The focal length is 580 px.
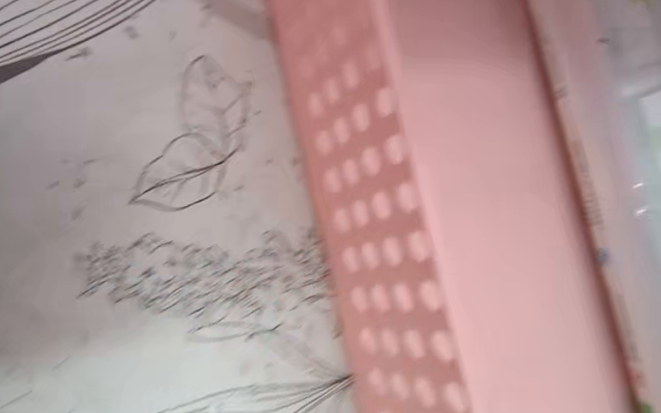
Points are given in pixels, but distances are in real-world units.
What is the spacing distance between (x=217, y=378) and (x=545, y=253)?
0.556 ft

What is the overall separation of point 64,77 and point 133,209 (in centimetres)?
5.4

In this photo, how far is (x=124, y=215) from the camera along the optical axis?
21.0 cm

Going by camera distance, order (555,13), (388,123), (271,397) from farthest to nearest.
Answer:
(555,13) > (271,397) > (388,123)

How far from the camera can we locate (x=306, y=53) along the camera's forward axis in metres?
0.224

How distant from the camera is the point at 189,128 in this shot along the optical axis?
22.7 centimetres

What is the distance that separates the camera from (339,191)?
22.1 cm

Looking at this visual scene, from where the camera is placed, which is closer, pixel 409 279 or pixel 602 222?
pixel 409 279

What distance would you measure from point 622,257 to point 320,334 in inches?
5.59

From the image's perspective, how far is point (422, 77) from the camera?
278 mm

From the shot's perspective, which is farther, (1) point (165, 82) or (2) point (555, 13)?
(2) point (555, 13)

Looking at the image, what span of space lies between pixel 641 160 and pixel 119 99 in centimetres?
22.5

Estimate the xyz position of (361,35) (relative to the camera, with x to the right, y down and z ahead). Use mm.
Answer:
(8, -50, 183)

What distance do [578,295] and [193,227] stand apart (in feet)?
0.630

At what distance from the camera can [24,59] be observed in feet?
0.664

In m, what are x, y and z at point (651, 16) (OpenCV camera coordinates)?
(0.147, -0.084, 0.293)

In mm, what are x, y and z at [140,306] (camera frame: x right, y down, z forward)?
(-72, 35, 207)

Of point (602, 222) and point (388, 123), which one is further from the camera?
point (602, 222)

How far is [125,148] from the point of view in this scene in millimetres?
214

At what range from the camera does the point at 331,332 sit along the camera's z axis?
0.239 metres

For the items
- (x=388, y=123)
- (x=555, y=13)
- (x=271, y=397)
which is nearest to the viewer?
(x=388, y=123)

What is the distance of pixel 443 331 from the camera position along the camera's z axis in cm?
17.4

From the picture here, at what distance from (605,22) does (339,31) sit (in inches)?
5.69
